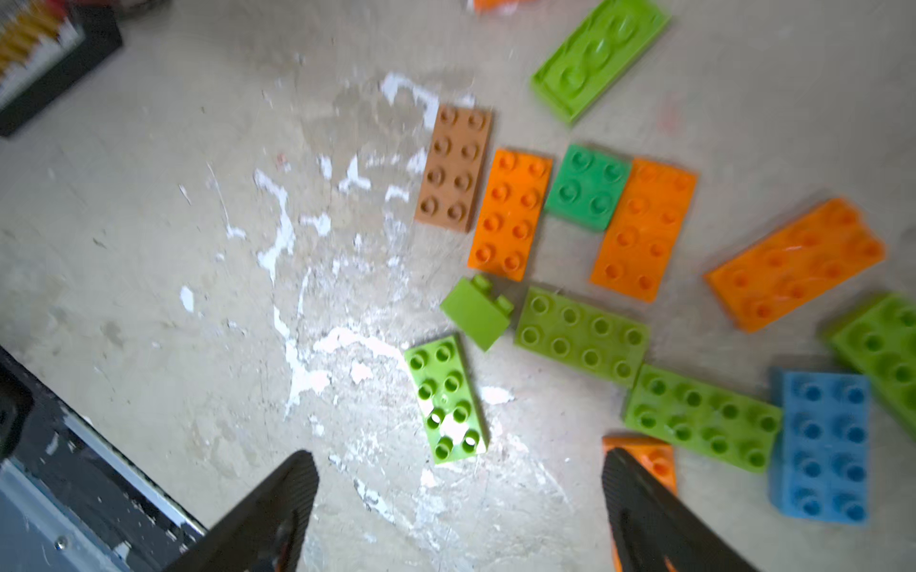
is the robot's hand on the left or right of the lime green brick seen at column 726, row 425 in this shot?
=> Left.
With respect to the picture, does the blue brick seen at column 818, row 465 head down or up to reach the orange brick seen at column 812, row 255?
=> Up.
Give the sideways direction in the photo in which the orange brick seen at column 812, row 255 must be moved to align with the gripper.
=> Left.
